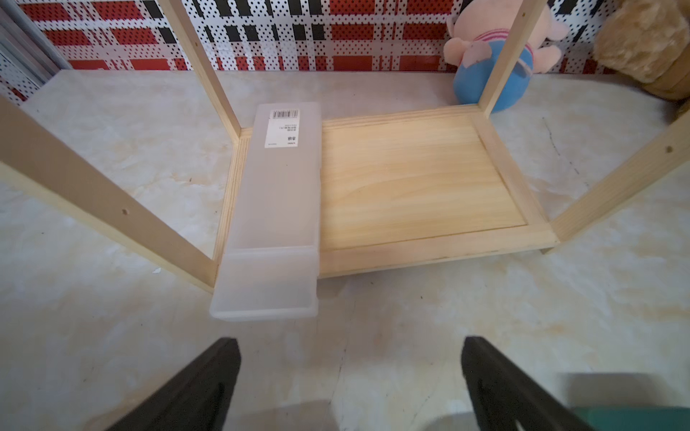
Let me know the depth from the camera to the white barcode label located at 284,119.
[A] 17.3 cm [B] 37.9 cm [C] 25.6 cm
[C] 25.6 cm
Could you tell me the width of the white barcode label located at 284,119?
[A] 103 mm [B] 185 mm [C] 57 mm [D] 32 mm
[D] 32 mm
